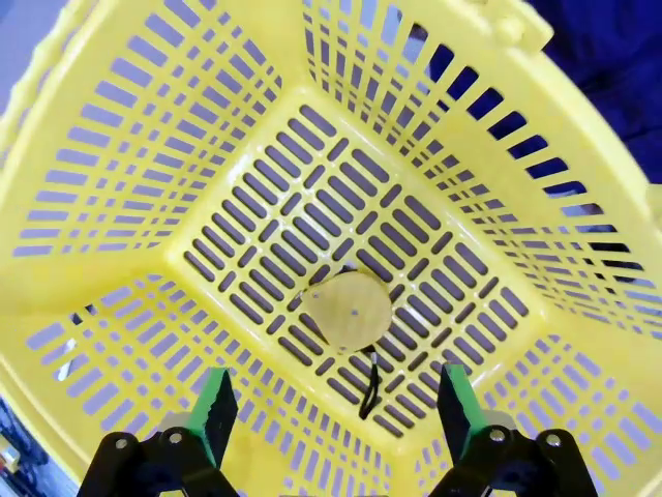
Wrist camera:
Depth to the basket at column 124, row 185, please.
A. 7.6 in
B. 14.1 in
A

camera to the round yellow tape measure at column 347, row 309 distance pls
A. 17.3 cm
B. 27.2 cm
B

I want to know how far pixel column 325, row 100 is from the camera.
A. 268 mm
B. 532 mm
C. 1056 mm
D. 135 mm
A

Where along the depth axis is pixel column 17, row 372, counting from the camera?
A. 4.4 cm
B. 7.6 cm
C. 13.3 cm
C

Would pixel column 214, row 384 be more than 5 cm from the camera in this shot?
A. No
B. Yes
B

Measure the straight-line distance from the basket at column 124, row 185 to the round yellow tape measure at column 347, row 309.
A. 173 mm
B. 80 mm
A

